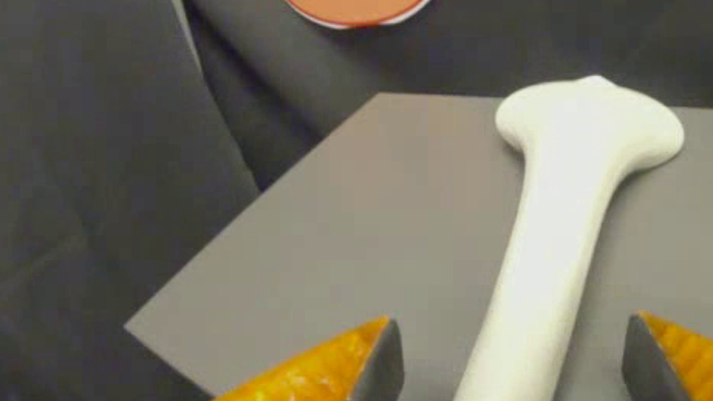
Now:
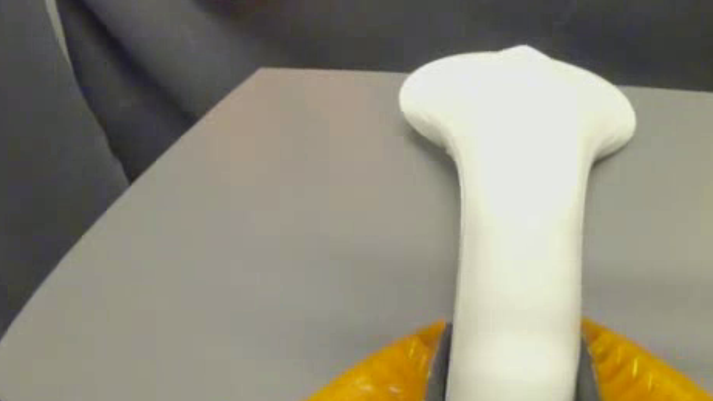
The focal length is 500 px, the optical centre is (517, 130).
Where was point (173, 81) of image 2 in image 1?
[302, 103]
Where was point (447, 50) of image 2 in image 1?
[537, 78]
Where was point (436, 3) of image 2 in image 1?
[530, 34]
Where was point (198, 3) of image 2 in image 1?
[322, 35]
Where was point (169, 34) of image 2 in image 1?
[296, 62]
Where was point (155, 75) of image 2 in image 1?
[285, 97]
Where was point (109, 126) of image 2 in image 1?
[242, 140]
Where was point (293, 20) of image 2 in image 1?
[407, 51]
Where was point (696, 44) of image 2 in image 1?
out of view
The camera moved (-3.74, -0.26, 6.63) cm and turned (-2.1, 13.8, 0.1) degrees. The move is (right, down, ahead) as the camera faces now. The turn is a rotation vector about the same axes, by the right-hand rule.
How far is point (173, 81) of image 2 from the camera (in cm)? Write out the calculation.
Match in image 1: (302, 103)
Lens distortion: too large to triangulate
Depth ≈ 46.2 cm
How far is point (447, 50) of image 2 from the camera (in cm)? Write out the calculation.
Match in image 1: (537, 78)
Lens distortion: too large to triangulate
Depth ≈ 47.5 cm
